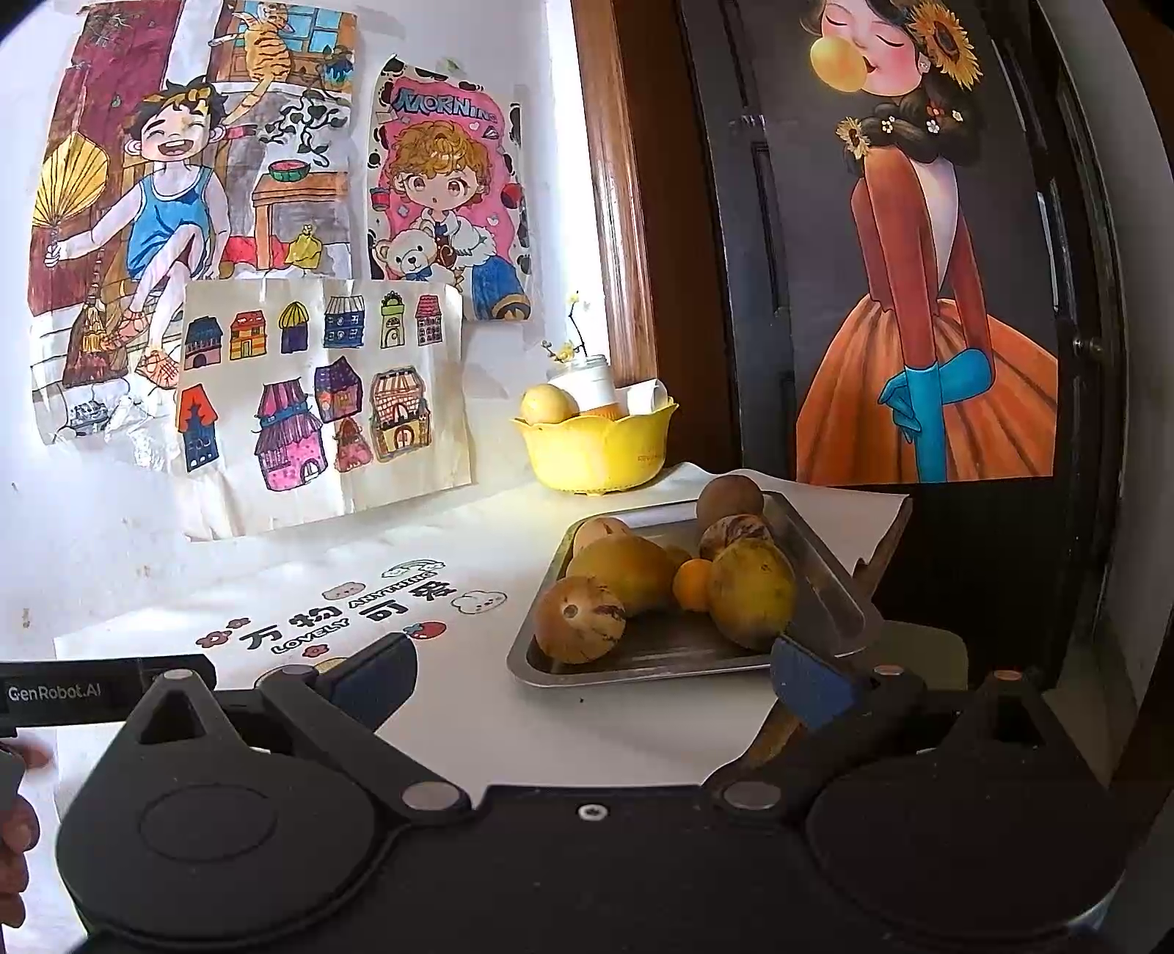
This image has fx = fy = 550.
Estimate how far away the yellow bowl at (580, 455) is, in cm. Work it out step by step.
Actual span ≈ 16.4 cm
Opposite edges: (530, 459), (665, 443)
Span in the image = √((665 - 530)² + (459 - 443)²) = 136 px
Depth = focal length × actual span / span in the image = 550 × 16.4 / 136 = 66.3 cm
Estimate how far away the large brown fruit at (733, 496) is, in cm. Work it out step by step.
Actual span ≈ 5.6 cm
Opposite edges: (696, 508), (760, 489)
Span in the image = √((760 - 696)² + (508 - 489)²) = 67 px
Depth = focal length × actual span / span in the image = 550 × 5.6 / 67 = 46.0 cm
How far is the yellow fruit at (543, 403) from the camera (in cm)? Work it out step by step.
Actual span ≈ 6.1 cm
Opposite edges: (521, 404), (574, 403)
Span in the image = √((574 - 521)² + (404 - 403)²) = 53 px
Depth = focal length × actual span / span in the image = 550 × 6.1 / 53 = 63.3 cm
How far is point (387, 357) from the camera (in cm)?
57.9
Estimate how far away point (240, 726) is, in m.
0.069
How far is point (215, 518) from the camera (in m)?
0.434
